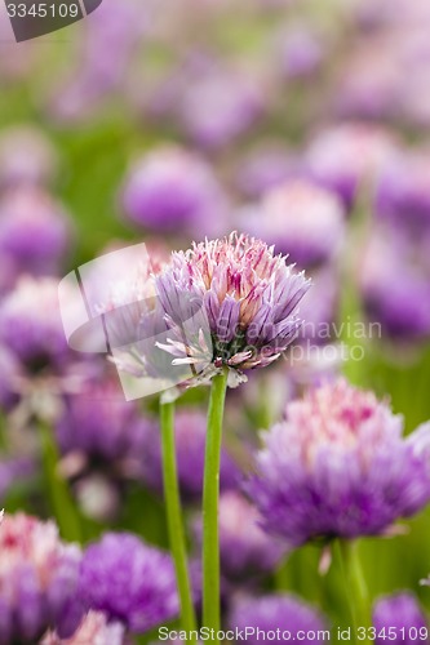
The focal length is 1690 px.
What distance separates the green stem near (213, 506) from the camera? Answer in centimetres. No need to be exact. Don't use digits. thirty-five centimetres
